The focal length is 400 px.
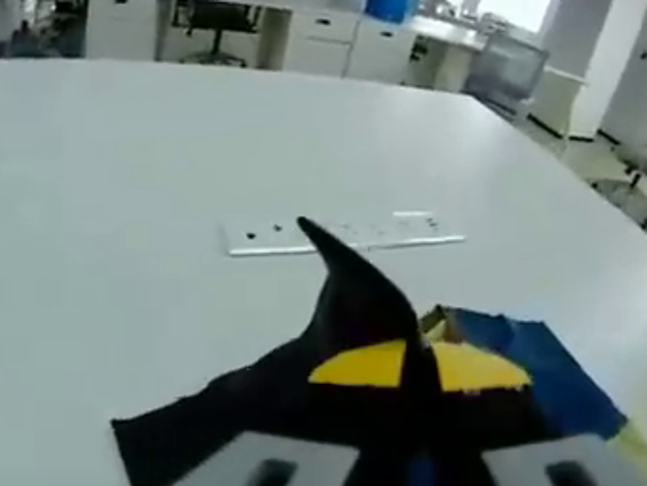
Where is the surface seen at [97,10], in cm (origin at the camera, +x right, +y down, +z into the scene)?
(-128.2, -111.1, 161.8)

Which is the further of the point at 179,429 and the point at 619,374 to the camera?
the point at 619,374

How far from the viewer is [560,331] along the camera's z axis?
1.252 ft

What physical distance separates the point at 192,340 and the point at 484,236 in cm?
38.9

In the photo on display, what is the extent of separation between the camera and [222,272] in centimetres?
38.3

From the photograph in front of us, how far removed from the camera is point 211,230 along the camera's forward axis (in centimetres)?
42.6

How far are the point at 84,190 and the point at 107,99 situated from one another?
0.931 feet

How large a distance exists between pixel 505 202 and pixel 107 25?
6.964ft

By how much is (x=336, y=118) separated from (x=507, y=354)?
538 mm

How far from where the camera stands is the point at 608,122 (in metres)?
4.059

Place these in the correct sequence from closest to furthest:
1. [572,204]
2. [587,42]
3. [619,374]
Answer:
[619,374]
[572,204]
[587,42]

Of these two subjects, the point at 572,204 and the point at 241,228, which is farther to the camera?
the point at 572,204

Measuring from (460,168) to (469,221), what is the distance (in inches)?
6.86

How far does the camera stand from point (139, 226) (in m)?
0.403

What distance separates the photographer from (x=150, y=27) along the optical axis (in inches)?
71.12

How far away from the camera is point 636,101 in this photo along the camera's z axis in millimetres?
3616

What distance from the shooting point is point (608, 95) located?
3522mm

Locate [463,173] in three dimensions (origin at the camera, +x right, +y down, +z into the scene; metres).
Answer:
(0.239, -0.117, 0.649)

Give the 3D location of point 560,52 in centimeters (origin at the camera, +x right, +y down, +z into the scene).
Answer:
(258.0, -208.7, 350.1)

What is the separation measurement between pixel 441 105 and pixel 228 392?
895 mm

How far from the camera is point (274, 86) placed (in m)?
0.812

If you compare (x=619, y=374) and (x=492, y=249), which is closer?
(x=619, y=374)

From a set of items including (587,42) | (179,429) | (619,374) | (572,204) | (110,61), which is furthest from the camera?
(587,42)
